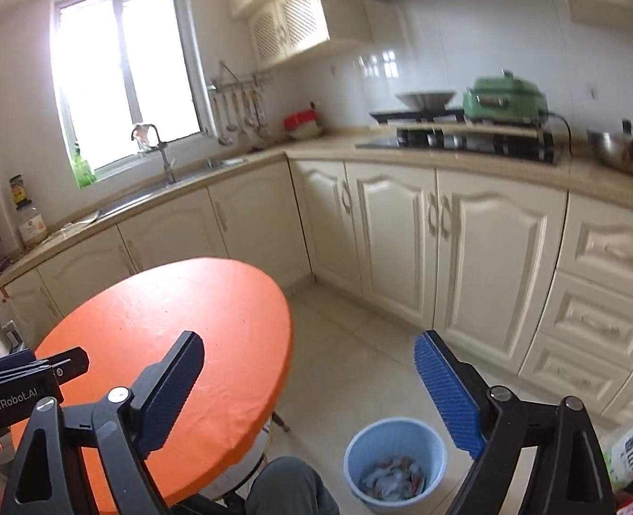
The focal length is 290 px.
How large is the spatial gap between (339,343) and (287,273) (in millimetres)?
522

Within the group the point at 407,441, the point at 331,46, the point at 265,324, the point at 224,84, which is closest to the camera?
the point at 265,324

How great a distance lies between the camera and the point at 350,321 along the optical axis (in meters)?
1.423

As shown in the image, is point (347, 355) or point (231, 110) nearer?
point (347, 355)

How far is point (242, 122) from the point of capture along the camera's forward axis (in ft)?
5.353

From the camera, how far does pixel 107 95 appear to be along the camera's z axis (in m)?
1.170

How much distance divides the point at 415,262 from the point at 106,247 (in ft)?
4.071

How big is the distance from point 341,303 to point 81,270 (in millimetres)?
1295

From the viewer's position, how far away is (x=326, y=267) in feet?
5.197

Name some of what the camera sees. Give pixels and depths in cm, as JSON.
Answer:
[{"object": "blue bin", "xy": [394, 461], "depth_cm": 71.6}]

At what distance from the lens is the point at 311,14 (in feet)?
3.364

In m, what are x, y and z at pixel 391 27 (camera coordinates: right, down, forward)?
(0.378, -1.116, 1.060)

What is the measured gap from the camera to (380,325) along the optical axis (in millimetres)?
1353

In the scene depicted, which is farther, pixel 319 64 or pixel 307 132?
pixel 307 132

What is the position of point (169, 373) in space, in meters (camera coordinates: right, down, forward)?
(-0.049, 0.039, 0.083)

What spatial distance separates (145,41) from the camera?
3.787ft

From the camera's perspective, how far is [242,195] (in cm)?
132.1

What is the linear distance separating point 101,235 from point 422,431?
4.313 feet
